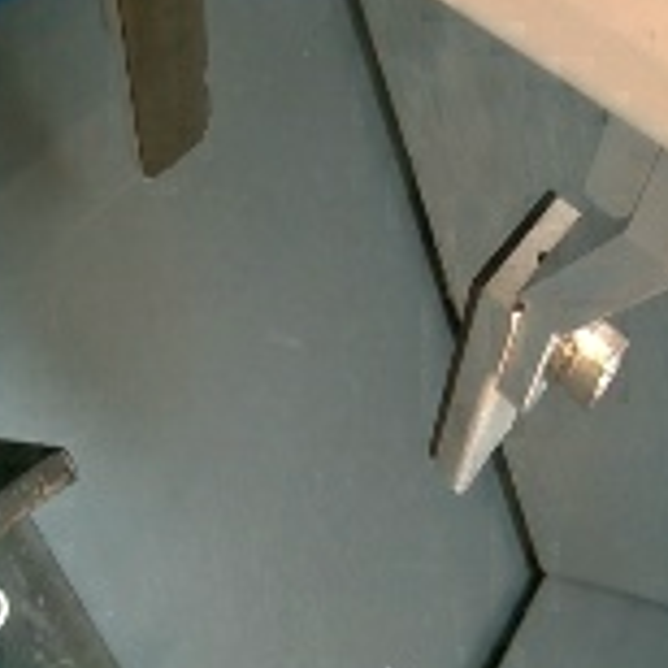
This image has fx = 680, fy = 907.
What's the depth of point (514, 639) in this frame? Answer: 362 mm.
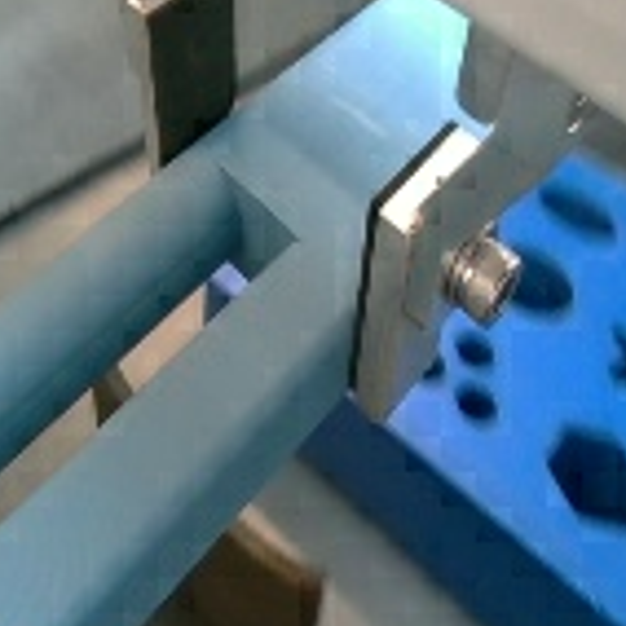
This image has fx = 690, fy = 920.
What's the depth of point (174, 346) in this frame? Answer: 379 mm.
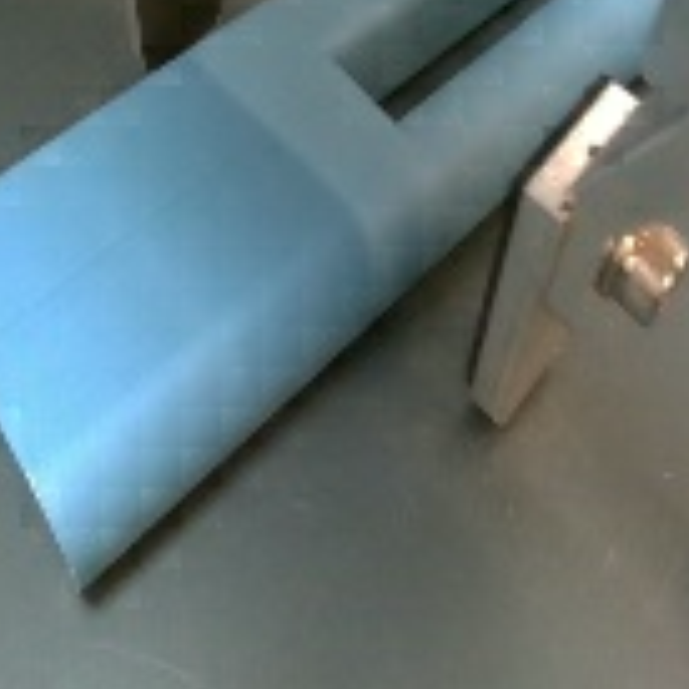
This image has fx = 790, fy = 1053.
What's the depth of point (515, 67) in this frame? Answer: 147 mm.
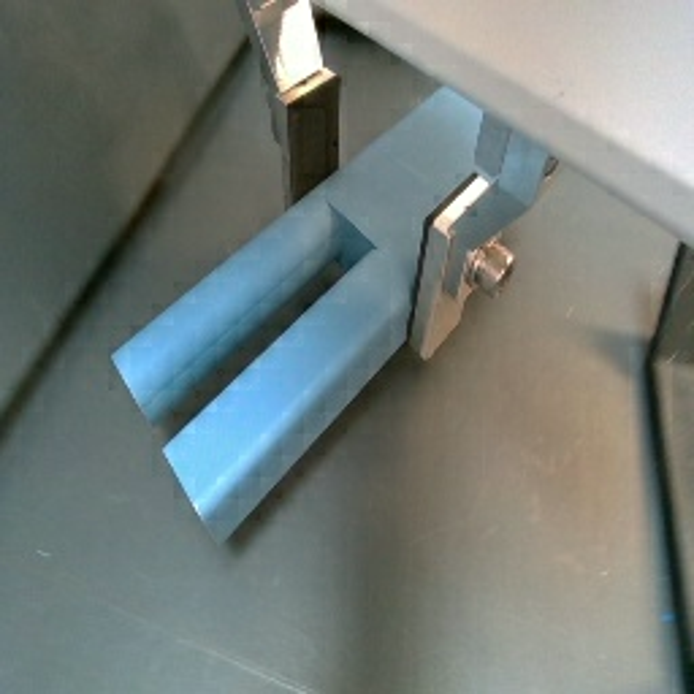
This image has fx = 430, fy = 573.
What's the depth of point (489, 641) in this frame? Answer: 113 mm.
